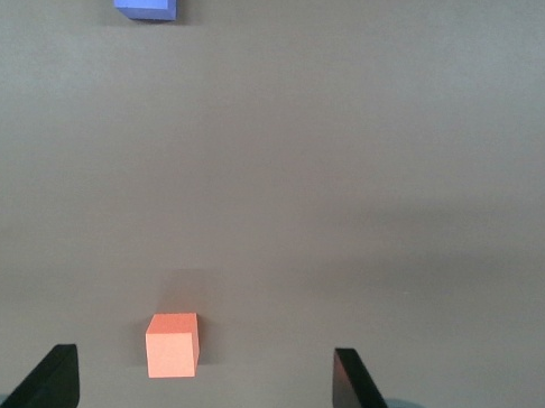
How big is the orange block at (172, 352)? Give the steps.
Actual size ≈ 8.4 cm
Endpoints: (171, 313), (173, 377)
Size in the image = √((173 − 171)² + (377 − 313)²) = 64 px
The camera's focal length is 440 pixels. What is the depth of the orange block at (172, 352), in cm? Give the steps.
Distance from the camera = focal length × actual size ÷ size in the image = 440 × 8.4 ÷ 64 = 57.8 cm
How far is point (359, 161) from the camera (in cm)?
57.1
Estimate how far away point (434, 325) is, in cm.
61.8
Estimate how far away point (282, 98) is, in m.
0.554
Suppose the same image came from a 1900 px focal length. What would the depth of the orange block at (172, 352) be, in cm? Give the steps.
Distance from the camera = focal length × actual size ÷ size in the image = 1900 × 8.4 ÷ 64 = 249.4 cm
